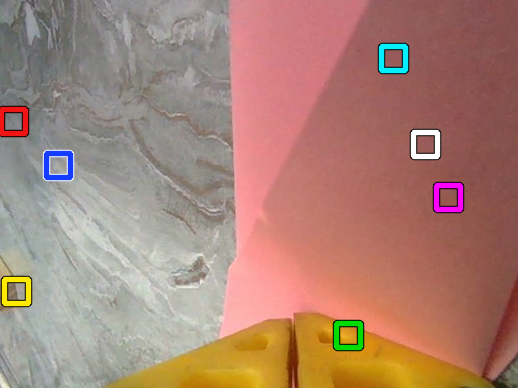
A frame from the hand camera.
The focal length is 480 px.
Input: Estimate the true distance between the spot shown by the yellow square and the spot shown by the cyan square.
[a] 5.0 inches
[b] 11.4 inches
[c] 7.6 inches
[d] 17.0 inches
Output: [d] 17.0 inches
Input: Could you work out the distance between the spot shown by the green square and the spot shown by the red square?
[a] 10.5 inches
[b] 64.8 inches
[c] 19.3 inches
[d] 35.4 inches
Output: [a] 10.5 inches
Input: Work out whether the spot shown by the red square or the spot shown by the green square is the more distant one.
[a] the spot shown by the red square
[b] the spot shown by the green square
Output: [a] the spot shown by the red square
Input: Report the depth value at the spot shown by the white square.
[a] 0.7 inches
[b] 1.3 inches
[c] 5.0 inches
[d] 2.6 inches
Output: [d] 2.6 inches
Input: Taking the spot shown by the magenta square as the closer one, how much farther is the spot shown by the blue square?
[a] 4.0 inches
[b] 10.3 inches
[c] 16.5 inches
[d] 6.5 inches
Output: [d] 6.5 inches
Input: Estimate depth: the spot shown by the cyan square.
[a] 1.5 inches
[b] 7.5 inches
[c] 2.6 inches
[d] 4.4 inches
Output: [c] 2.6 inches
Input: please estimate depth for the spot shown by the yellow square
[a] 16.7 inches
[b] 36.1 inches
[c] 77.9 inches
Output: [a] 16.7 inches
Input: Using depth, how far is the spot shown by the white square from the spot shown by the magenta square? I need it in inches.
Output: 0.3 inches.
